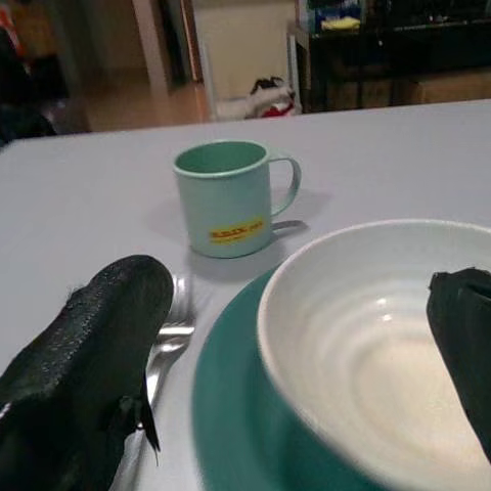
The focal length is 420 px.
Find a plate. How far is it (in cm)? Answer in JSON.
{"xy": [254, 447], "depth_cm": 18.1}
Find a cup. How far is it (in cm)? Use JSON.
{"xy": [222, 176], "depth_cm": 30.7}
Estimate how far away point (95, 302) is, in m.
0.073
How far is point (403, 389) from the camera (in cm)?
20.2
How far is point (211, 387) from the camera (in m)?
0.202
